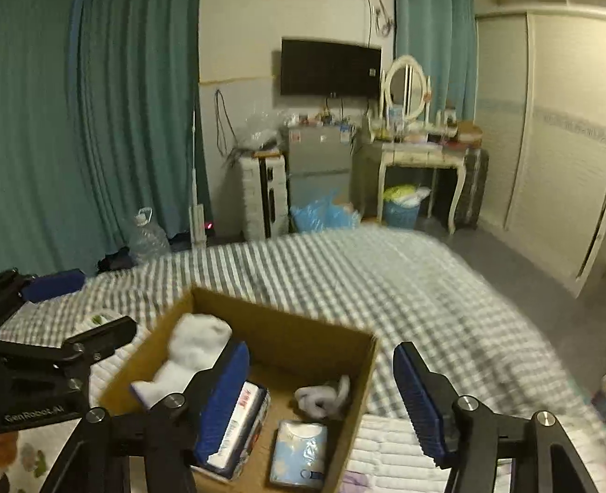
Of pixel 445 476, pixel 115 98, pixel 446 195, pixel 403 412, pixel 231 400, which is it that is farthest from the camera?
pixel 446 195

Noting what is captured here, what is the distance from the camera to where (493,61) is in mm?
1637

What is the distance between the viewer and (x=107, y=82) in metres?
1.412

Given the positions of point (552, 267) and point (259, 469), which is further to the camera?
point (552, 267)

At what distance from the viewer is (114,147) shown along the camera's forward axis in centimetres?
164.7

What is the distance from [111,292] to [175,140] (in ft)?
5.558

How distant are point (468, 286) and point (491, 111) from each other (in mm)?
2259

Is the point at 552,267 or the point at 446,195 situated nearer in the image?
the point at 552,267

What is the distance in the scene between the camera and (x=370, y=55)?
1.708 m

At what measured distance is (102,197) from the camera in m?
1.717

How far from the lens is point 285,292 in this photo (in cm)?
46.4

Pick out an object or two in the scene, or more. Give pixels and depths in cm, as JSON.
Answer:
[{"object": "blue tissue pack", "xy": [299, 451], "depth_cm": 23.3}, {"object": "open cardboard box", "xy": [317, 330], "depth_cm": 28.0}, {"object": "book", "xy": [239, 428], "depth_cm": 22.8}, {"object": "white sock", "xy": [187, 347], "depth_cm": 25.4}, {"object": "checked cover", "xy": [369, 274], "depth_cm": 48.3}]

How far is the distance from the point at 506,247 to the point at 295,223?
1.663 meters

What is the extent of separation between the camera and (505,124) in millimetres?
1746

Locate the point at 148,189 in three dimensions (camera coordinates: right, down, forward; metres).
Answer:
(-1.136, -0.430, 1.872)

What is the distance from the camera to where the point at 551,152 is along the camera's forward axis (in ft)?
4.482

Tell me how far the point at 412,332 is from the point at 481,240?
6.663ft

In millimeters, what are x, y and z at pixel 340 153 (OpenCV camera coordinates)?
(228, -579, 1719)
